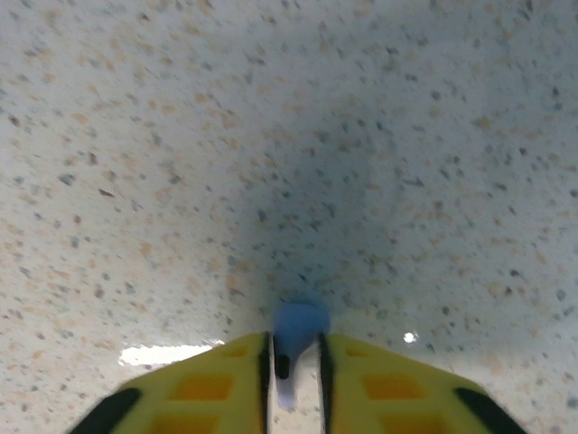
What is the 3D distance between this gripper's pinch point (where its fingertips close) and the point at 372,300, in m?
0.026

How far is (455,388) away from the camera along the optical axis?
0.203 feet

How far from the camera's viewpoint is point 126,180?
0.099m

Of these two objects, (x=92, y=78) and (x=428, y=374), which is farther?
(x=92, y=78)

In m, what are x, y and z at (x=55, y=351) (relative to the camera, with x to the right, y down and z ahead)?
(-0.074, 0.041, 0.111)

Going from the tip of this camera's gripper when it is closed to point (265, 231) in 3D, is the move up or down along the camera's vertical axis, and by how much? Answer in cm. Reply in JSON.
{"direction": "up", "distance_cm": 3.2}

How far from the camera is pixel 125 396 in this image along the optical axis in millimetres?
61

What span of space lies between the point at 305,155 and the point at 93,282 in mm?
74

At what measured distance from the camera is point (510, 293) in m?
0.098

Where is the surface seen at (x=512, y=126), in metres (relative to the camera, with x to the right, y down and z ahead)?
(0.057, -0.024, 0.090)

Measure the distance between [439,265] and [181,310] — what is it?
75 millimetres

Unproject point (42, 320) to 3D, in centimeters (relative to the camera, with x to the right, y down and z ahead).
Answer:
(-7.7, 3.1, 10.9)

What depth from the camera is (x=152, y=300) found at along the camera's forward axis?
4.15 inches

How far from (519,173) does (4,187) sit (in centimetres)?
14.4

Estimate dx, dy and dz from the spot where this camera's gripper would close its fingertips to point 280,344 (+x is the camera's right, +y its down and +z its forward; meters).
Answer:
(-0.004, -0.001, 0.003)

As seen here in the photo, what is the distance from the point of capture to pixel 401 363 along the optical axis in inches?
2.81

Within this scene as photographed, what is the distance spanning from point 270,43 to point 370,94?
0.029 meters

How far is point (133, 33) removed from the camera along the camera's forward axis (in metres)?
0.092

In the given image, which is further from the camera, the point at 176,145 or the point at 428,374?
the point at 176,145

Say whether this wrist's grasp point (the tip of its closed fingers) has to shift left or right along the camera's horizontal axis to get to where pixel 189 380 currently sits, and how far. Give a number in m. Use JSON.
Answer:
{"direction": "left", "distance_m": 0.021}

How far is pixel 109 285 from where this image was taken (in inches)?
4.15

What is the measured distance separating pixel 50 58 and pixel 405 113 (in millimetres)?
96

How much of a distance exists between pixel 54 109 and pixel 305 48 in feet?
0.233

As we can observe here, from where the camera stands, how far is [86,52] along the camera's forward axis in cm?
9.4

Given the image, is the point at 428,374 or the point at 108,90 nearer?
the point at 428,374
